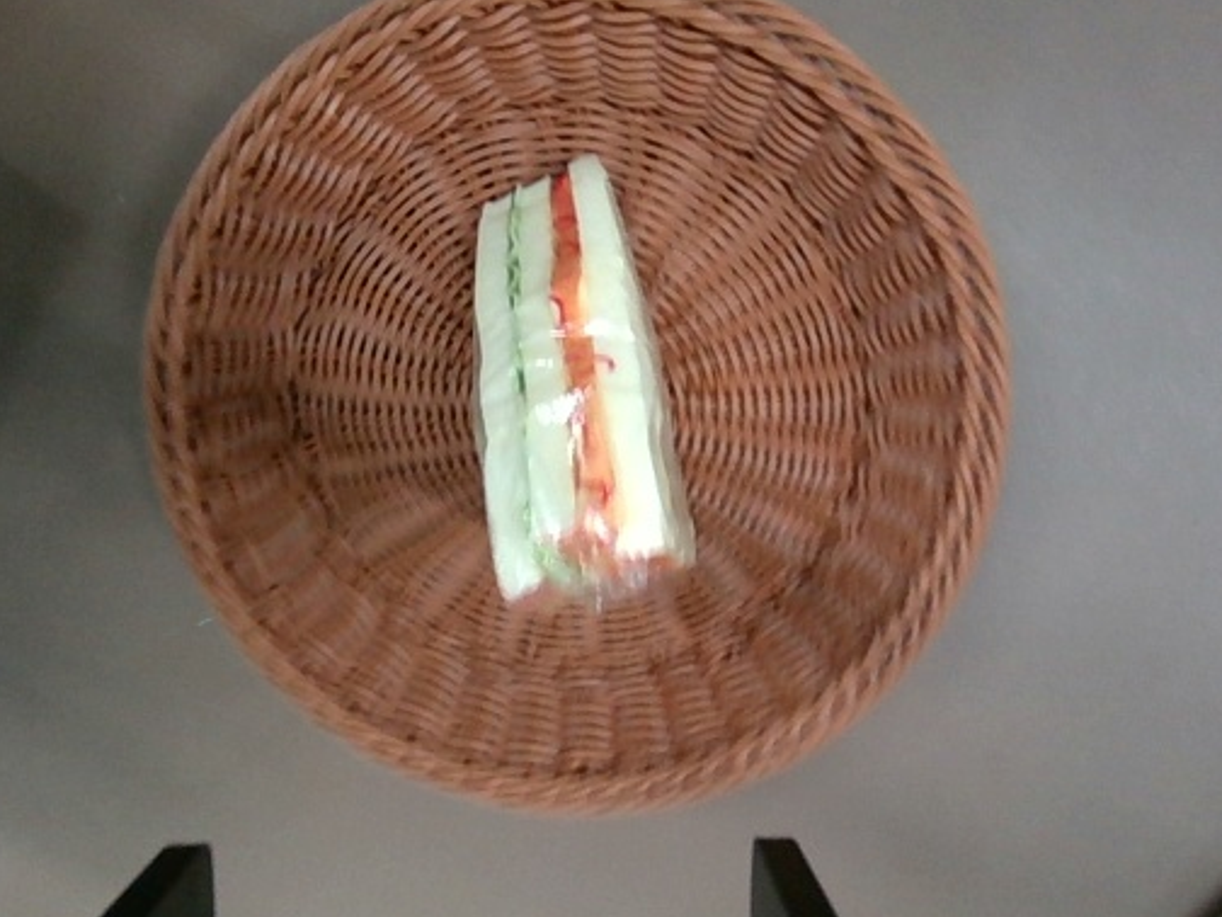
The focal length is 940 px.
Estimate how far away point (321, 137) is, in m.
0.313
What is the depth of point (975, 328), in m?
0.302
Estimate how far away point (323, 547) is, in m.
0.370
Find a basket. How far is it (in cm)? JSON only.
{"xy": [811, 253], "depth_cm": 33.8}
